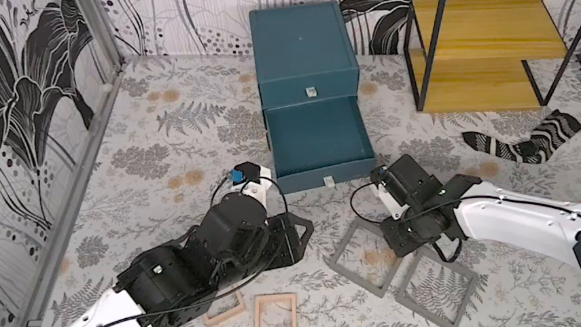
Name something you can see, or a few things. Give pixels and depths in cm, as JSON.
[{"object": "wooden metal shelf rack", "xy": [497, 15], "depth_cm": 108.4}, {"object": "black white striped sock", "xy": [556, 126], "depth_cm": 107.3}]
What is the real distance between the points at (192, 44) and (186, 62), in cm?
5.1
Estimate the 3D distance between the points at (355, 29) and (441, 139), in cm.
34.3
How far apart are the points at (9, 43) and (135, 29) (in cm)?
36.2
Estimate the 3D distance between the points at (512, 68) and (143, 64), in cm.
90.0
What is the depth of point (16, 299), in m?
0.90
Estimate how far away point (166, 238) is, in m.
0.94
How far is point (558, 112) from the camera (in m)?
1.12
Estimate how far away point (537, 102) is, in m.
1.13
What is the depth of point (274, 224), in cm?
65.5
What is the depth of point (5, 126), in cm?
86.3
